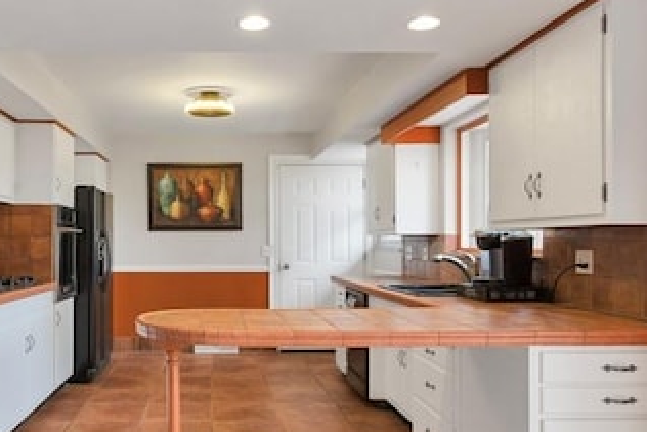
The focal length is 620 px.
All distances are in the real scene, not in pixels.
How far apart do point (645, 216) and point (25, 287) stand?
123 inches

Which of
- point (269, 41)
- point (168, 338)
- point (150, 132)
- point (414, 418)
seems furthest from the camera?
point (150, 132)

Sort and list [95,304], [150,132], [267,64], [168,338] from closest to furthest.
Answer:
[168,338], [267,64], [95,304], [150,132]

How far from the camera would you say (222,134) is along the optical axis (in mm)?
6243

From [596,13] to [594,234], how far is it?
95 centimetres

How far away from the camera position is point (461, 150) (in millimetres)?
4478

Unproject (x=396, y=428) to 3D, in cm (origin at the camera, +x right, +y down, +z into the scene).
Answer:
(41, 128, 381)

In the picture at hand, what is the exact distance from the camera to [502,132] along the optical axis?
3.05 m

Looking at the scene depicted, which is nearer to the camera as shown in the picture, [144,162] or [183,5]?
[183,5]

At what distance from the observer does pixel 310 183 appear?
6.45m

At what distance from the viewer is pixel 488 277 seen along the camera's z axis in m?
3.35

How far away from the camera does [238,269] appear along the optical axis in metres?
6.35

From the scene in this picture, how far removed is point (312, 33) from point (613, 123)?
3.67 ft

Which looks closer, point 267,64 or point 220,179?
point 267,64

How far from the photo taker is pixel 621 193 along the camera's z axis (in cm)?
231

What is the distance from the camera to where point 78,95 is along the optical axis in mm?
4447

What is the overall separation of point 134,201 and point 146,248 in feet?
1.66

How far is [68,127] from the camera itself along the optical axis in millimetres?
4288

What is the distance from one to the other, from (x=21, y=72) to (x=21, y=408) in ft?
6.30

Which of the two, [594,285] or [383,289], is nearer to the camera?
[594,285]

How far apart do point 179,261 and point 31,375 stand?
2808 millimetres

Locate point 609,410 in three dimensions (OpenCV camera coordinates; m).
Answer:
(0.91, 0.64, 2.21)

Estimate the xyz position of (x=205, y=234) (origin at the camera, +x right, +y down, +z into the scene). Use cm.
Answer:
(-124, 19, 632)
